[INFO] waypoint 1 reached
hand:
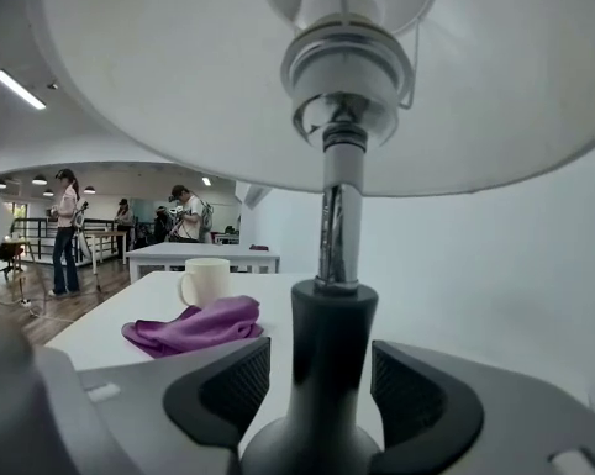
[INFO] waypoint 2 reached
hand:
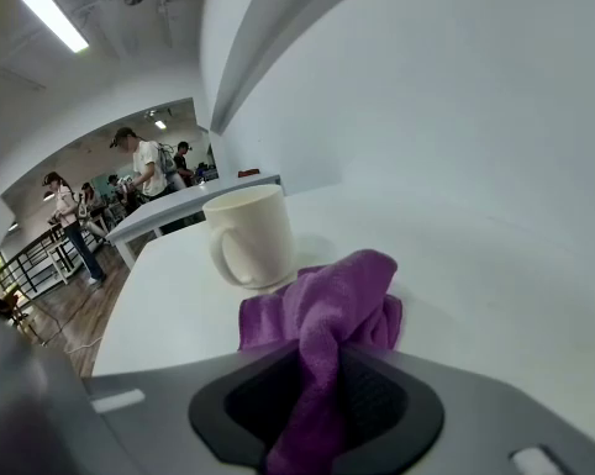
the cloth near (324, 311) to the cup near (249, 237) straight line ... 10.3 cm
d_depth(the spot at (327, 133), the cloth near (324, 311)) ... 46.6 cm
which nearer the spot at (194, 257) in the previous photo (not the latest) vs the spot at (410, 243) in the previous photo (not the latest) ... The spot at (410, 243) in the previous photo (not the latest)
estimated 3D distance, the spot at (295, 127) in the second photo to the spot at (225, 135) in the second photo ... 196.8 cm
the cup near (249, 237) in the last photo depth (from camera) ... 17.2 cm
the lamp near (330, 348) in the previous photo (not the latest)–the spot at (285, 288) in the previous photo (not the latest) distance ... 46.5 cm
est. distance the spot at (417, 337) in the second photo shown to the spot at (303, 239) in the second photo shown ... 20.2 cm
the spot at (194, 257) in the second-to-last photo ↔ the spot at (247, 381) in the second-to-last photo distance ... 114.5 cm
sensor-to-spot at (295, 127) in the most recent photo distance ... 72.7 cm
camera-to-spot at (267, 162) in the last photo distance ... 117.0 cm
